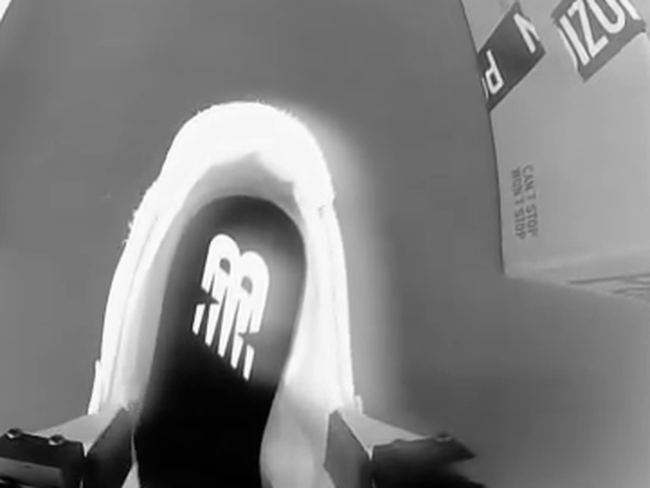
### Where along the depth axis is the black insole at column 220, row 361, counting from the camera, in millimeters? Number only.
150

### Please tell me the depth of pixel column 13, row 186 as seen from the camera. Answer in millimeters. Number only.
169

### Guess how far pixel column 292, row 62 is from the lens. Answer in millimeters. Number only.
229

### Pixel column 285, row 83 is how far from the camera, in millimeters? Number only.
225

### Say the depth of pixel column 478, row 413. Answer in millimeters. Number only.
228

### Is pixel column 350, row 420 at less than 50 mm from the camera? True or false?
False.

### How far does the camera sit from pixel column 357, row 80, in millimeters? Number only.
240

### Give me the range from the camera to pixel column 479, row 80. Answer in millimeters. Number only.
273

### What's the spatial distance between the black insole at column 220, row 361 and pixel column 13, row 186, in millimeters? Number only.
166

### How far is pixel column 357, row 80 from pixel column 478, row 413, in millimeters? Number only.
235

